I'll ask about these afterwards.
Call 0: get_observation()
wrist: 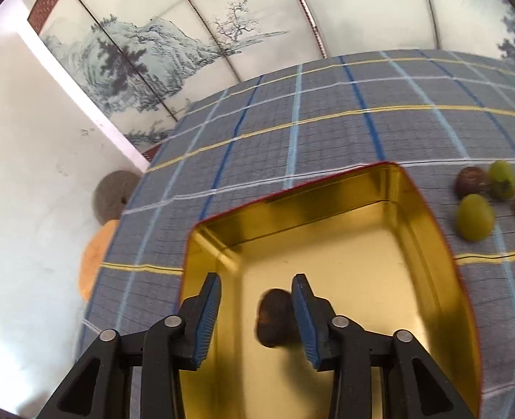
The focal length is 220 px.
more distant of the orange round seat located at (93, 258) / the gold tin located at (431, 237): The orange round seat.
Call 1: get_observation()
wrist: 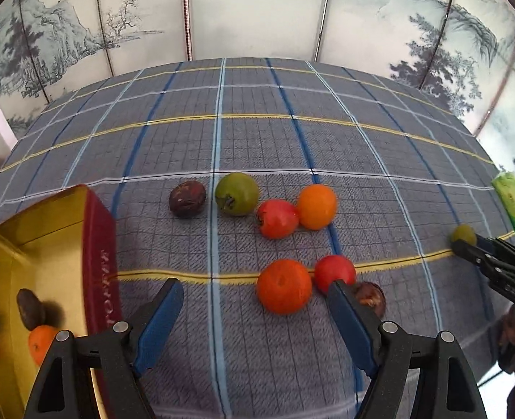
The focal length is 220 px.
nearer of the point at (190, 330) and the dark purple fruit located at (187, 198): The point at (190, 330).
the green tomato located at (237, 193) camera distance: 17.2 cm.
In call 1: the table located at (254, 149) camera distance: 24.6 cm.
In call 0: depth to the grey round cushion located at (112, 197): 130.0 cm.
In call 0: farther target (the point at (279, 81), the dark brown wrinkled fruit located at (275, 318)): The point at (279, 81).
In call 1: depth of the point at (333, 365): 12.5 cm.
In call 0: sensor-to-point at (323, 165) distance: 22.8 cm.
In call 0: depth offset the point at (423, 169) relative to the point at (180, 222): -10.4 cm.
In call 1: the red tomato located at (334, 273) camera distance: 14.4 cm.
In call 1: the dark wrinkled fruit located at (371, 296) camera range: 13.6 cm.
